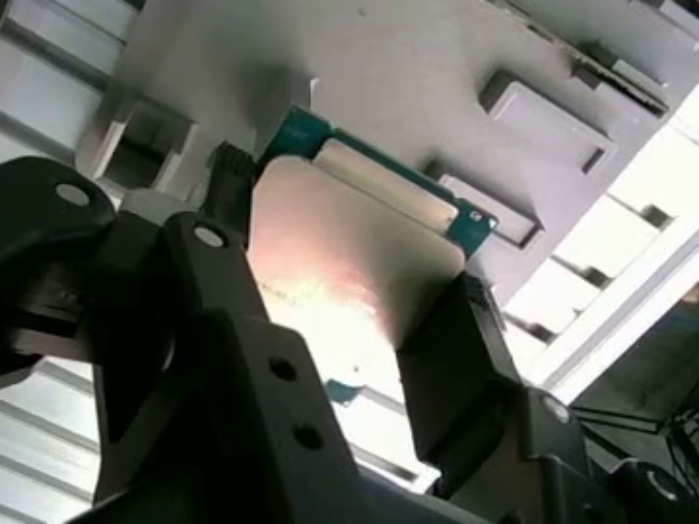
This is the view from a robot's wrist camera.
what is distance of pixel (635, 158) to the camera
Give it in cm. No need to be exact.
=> 37 cm
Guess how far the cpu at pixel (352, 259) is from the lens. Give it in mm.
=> 148 mm
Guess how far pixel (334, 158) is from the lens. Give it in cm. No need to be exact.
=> 14 cm
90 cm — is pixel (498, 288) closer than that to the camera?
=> yes
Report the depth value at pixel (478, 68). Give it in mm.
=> 334 mm
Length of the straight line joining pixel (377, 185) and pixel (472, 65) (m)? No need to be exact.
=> 0.20 m
